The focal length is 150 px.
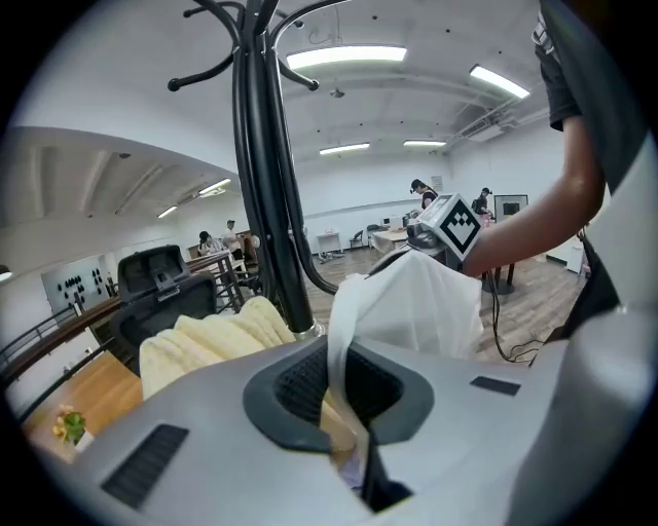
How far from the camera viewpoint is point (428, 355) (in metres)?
0.07

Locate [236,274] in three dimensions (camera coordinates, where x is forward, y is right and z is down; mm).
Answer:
(2183, -1424, 196)

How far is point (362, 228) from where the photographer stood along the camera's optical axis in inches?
184.48

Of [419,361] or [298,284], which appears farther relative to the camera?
[298,284]

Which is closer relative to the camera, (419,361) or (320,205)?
(419,361)

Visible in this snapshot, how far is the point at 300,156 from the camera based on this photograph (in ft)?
13.17

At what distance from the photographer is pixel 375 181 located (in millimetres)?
4274

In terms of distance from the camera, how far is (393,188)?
169.25 inches

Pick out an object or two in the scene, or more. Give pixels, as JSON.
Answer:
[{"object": "yellow towel", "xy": [211, 344]}, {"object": "garment", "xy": [411, 308]}]

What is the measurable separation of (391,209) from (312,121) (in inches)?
127.63

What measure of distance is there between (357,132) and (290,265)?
15.106 ft

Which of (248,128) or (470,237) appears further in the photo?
(470,237)

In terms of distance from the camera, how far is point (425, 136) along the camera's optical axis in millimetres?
3250

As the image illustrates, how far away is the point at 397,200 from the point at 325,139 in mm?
2743

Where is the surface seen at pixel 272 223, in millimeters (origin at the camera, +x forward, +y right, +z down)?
(133, -51, -35)

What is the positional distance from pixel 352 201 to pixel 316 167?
4.937 ft

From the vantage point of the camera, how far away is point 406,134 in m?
3.27

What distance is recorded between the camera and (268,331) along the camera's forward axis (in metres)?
0.12
